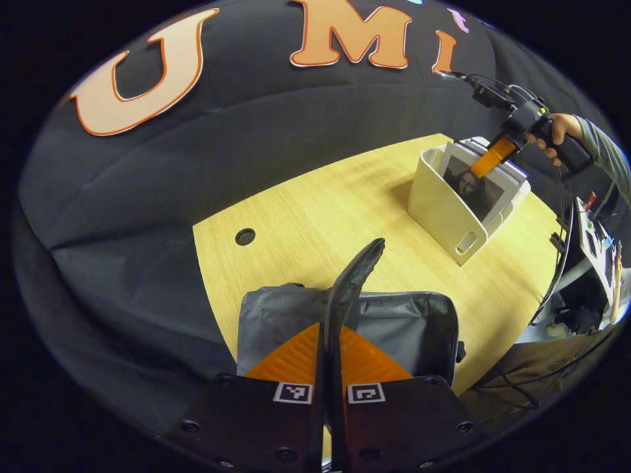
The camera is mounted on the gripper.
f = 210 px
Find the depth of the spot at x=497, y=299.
36.6cm, roughly.

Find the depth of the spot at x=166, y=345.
55.0cm, roughly.

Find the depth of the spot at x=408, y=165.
67.7cm, roughly.

